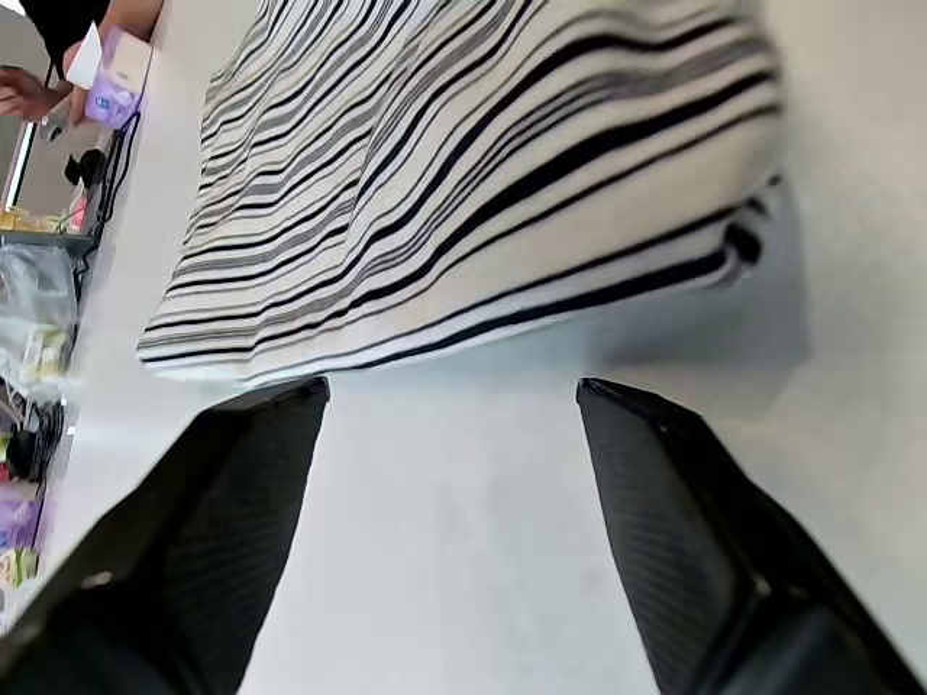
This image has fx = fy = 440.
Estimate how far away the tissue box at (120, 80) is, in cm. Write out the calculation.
Actual size ≈ 11.5 cm
Opposite edges: (107, 124), (133, 37)
Apparent size = √((133 - 107)² + (124 - 37)²) = 91 px
Depth = focal length × actual size / apparent size = 440 × 11.5 / 91 = 55.6 cm
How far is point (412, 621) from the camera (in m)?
0.126
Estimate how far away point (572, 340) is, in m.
0.104
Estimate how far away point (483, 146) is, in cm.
10.4
